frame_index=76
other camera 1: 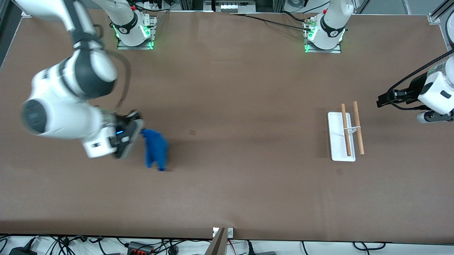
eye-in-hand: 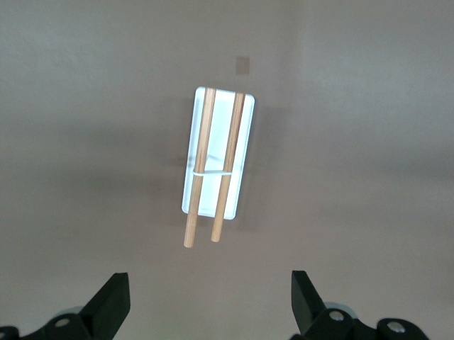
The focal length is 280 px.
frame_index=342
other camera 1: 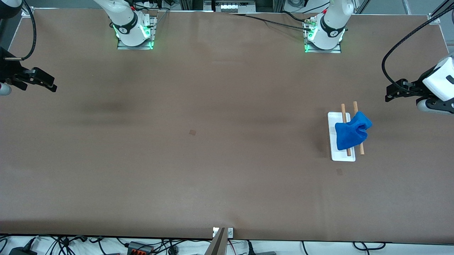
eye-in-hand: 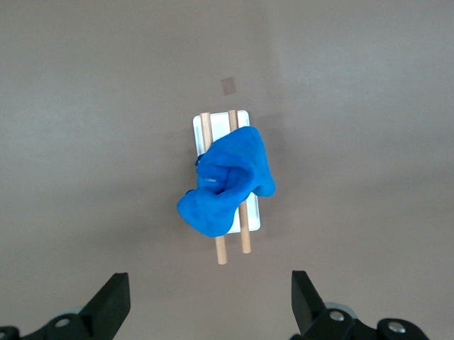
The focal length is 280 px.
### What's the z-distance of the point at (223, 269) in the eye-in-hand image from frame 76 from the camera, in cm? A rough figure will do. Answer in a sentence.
It's 59 centimeters away.

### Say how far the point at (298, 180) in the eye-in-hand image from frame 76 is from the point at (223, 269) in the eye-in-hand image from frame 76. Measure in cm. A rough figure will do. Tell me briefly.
About 25 centimeters, straight-line.

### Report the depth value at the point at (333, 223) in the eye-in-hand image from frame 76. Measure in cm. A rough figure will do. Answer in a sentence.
The camera is 56 centimeters from the point at (333, 223) in the eye-in-hand image from frame 76.

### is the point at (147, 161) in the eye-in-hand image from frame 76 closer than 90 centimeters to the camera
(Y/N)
Y.

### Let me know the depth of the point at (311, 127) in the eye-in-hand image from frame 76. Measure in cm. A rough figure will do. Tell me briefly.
Depth: 51 centimeters.

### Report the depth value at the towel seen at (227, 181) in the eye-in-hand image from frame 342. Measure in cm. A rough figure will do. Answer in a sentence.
The towel seen at (227, 181) in the eye-in-hand image from frame 342 sits about 39 centimeters away.

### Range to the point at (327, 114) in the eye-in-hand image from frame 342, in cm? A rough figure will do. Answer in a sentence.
It's 53 centimeters away.

